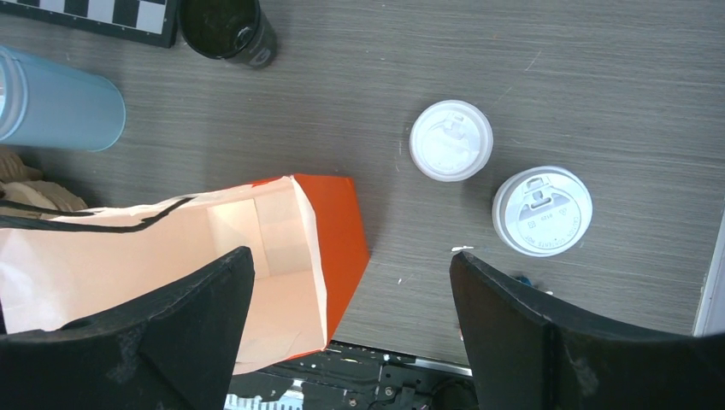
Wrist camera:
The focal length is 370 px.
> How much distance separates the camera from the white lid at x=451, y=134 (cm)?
42.3 cm.
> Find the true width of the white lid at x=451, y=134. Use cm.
9.2 cm.
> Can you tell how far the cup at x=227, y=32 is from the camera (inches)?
17.1 in.
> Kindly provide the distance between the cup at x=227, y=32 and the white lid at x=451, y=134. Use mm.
290 mm.
